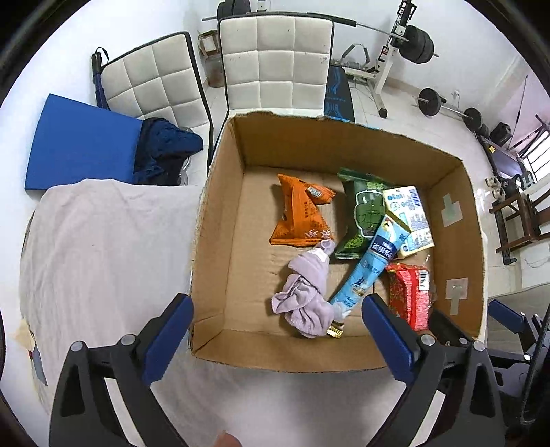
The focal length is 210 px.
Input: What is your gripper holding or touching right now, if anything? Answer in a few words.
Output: Nothing that can be seen
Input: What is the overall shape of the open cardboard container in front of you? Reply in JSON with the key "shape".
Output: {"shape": "rectangular"}
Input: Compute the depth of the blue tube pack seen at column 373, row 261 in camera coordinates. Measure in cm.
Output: 23.6
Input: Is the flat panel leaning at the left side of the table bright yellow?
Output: No, the flat panel at the left is blue.
